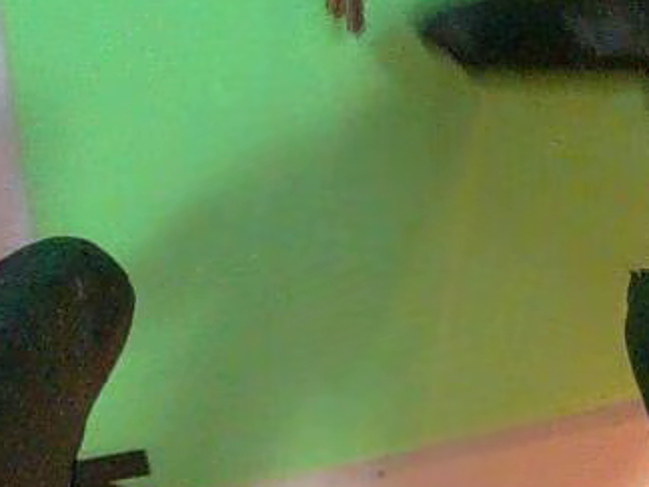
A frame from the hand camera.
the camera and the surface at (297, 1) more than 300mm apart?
No
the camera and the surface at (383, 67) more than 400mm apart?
No
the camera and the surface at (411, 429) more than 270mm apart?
Yes
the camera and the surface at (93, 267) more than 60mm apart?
Yes
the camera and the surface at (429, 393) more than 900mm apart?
No
